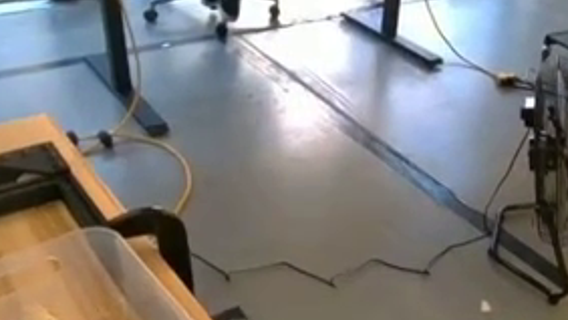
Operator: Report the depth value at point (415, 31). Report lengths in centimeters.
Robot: 352.8 cm.
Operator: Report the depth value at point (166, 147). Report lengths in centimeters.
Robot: 245.9 cm.
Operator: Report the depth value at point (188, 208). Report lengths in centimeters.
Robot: 213.4 cm.
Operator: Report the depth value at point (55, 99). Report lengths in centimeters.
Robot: 271.5 cm.
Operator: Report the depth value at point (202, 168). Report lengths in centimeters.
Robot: 233.8 cm.
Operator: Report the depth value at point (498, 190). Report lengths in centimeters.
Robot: 222.9 cm.
